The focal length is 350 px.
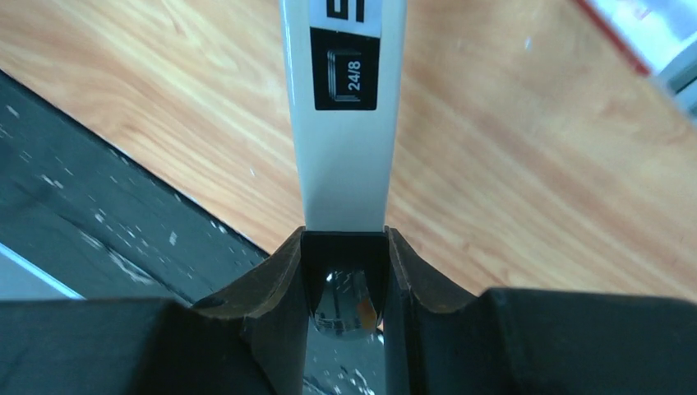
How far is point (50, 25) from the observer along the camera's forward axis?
0.186 m

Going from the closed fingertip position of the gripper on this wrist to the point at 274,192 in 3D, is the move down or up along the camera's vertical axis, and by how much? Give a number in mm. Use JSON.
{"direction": "up", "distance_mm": 19}

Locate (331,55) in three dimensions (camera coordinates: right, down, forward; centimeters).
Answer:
(-0.3, -3.6, 9.0)

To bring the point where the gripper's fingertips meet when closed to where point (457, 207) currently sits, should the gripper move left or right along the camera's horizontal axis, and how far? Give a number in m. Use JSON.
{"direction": "right", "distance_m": 0.061}

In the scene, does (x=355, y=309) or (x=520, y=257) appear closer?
(x=355, y=309)

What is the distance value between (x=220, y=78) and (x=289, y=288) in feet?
0.426

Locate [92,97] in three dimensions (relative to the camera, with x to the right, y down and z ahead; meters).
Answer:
(-0.142, -0.055, 0.196)

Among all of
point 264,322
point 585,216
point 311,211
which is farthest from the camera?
point 585,216

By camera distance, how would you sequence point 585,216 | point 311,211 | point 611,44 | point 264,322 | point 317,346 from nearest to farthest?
1. point 264,322
2. point 311,211
3. point 611,44
4. point 585,216
5. point 317,346

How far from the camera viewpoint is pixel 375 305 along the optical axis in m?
0.126

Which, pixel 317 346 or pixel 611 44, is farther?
pixel 317 346

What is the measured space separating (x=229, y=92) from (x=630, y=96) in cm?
17.8

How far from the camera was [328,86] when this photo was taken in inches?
3.70

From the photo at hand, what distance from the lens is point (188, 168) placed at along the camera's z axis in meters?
0.198

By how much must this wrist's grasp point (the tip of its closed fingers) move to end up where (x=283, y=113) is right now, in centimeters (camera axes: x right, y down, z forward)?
(-2.5, -5.8, 2.6)

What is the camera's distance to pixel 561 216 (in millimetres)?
163

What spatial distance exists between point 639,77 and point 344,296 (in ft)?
0.470

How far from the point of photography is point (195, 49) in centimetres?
17.3

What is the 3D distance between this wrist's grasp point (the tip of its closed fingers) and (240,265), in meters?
0.089

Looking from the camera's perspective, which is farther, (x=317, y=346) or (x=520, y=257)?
(x=317, y=346)

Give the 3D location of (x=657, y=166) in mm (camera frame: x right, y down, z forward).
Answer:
(133, -12, 148)

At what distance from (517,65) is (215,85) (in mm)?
141

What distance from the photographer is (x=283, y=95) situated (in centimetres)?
17.2

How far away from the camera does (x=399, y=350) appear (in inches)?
3.06

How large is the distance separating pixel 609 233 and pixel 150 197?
244mm

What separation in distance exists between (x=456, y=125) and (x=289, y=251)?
96 mm

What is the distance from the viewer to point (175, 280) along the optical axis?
0.741 feet
